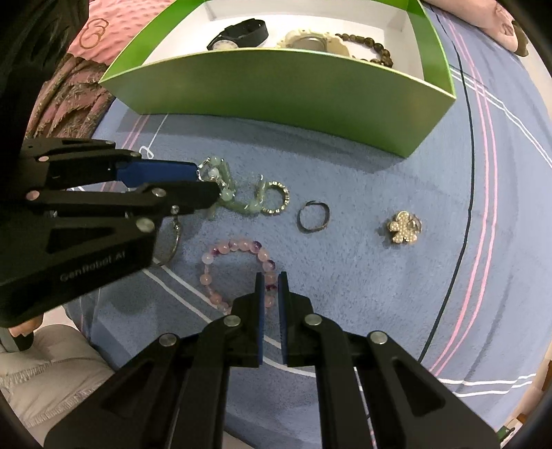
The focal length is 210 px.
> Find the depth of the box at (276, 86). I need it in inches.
4.2
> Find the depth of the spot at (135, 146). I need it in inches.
7.1
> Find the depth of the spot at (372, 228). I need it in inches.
5.1
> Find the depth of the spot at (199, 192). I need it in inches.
4.6
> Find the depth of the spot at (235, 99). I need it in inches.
5.2
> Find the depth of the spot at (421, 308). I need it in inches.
4.5
